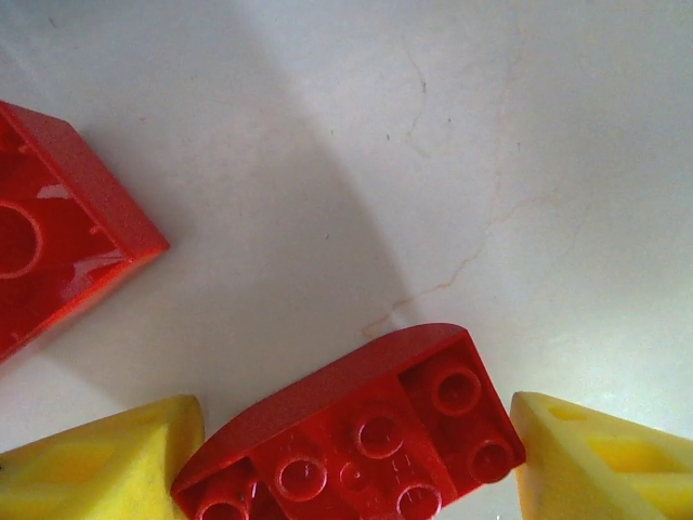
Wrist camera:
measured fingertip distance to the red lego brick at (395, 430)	0.8 inches
